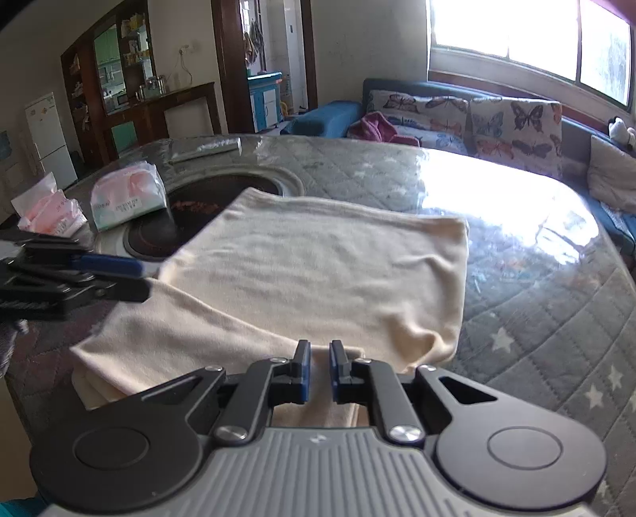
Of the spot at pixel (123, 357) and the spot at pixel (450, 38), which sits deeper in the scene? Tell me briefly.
Farther: the spot at pixel (450, 38)
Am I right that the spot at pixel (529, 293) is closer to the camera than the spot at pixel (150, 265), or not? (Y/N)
Y
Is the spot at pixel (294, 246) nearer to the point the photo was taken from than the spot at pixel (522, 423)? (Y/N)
N
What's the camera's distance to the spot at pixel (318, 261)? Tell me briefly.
Roughly 272 mm.
